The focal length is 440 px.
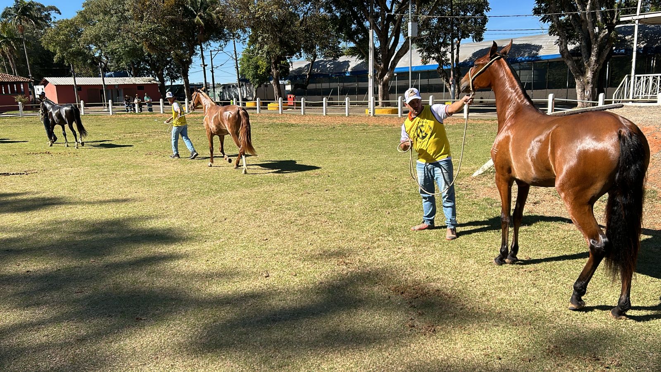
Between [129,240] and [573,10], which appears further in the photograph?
[573,10]

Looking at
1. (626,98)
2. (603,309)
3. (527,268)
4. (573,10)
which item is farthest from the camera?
(573,10)

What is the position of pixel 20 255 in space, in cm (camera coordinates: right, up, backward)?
(-383, -86, -545)

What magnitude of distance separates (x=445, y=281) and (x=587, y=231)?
1.38 metres

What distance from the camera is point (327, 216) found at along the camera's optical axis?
6848 mm

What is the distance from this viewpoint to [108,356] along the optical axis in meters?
3.30

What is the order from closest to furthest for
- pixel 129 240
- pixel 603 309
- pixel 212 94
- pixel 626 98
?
pixel 603 309 → pixel 129 240 → pixel 626 98 → pixel 212 94

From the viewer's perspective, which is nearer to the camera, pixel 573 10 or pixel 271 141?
pixel 271 141

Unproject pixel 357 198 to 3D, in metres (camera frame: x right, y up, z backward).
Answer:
(0.48, -0.22, -7.89)

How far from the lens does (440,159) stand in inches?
221

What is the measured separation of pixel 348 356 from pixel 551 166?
2.46 m

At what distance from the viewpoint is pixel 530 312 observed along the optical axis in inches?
149

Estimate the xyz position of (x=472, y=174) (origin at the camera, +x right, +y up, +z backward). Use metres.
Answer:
(3.14, 0.26, -9.73)

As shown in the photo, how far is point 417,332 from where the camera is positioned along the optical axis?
353cm

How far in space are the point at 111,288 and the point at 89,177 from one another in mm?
7017

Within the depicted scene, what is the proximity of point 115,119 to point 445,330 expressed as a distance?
30.0 meters

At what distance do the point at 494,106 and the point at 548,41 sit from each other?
8.43 metres

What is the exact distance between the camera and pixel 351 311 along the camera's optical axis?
3896mm

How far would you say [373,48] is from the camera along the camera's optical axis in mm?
27922

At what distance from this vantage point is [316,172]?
34.1 feet

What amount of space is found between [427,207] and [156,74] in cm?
5630

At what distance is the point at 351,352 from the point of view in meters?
3.28

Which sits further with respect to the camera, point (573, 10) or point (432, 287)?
point (573, 10)
